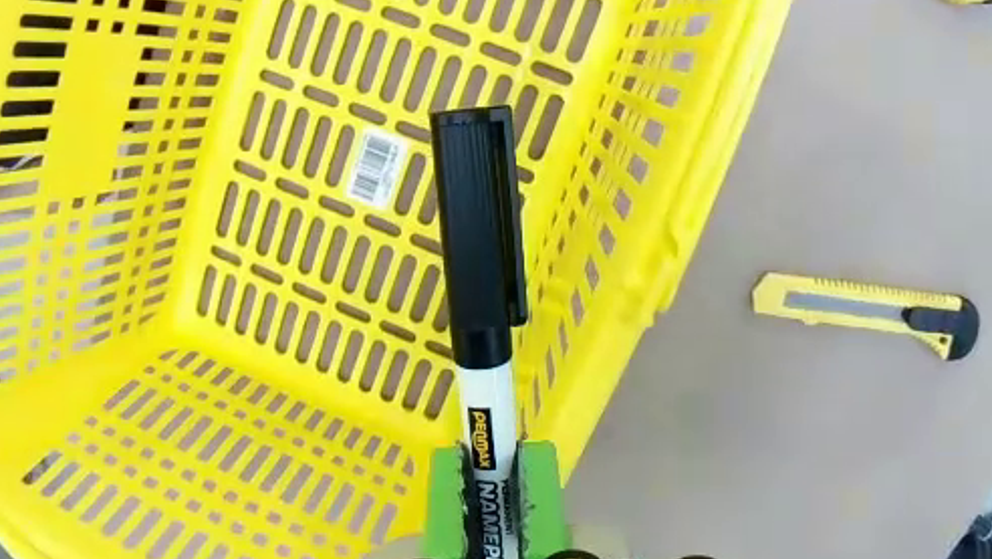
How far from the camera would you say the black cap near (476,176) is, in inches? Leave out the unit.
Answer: 5.1
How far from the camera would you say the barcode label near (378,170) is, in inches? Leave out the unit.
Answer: 15.0
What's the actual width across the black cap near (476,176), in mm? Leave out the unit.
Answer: 14
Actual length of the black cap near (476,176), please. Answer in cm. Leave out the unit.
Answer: 4.8
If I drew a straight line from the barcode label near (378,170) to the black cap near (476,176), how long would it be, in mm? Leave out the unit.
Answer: 259
